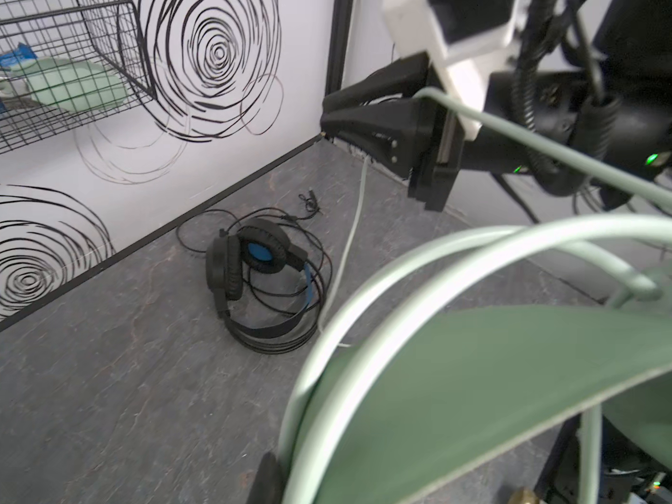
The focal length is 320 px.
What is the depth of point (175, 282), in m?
0.59
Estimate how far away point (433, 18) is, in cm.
13.4
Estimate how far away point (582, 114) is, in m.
0.17
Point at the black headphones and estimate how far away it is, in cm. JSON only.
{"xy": [259, 245], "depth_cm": 55.1}
